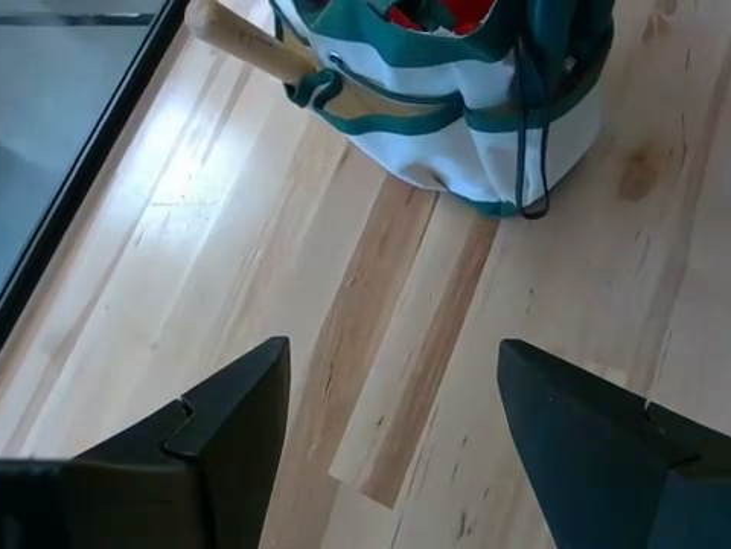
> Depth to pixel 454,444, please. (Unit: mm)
274 millimetres
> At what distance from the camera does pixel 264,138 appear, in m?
0.420 metres
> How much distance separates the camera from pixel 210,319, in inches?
14.6 inches
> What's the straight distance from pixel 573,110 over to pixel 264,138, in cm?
27.1 centimetres
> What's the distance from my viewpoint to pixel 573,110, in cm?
22.0 centimetres
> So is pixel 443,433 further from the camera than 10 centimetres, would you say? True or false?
true
